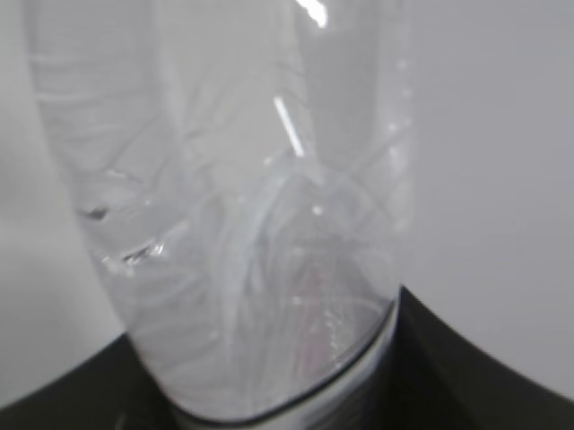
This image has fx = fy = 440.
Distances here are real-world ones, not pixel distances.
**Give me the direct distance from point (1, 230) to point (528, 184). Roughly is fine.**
I get 14 inches.

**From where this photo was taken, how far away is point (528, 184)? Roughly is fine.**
It's roughly 13 inches from the lens.

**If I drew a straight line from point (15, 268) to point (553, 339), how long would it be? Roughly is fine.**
~13 inches

